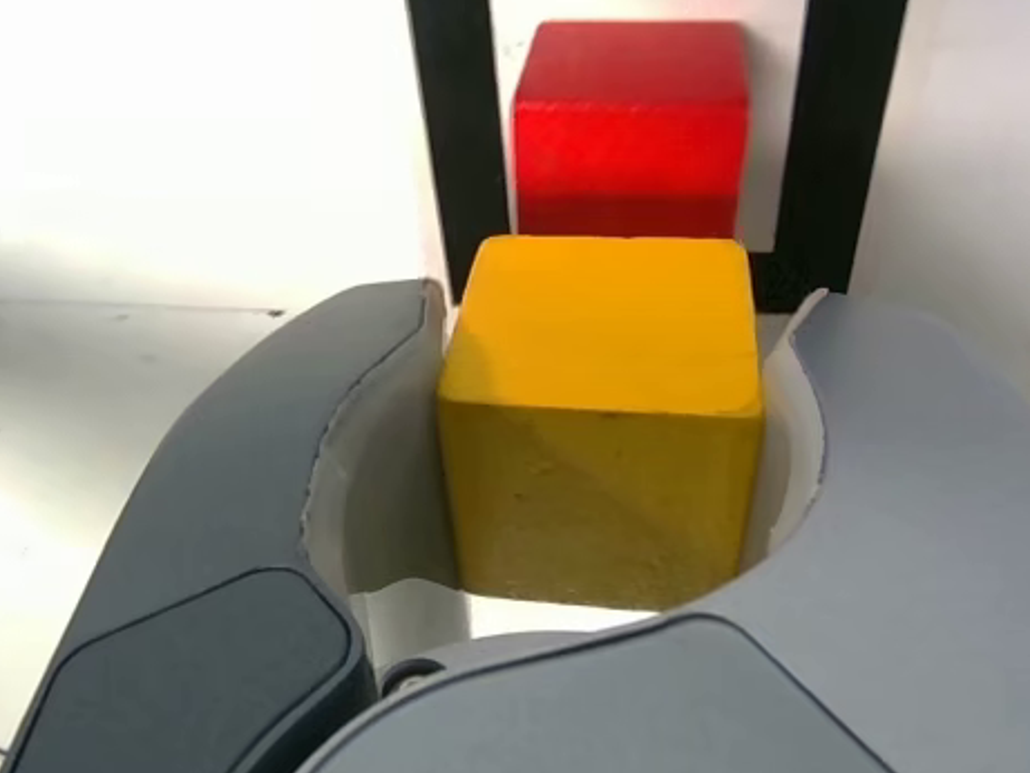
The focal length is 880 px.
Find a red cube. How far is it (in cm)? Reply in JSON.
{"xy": [628, 110], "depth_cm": 14.7}
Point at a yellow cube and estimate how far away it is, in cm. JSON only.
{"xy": [599, 385], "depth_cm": 10.6}
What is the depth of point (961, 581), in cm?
6.3
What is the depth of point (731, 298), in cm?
11.5
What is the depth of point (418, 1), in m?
0.182
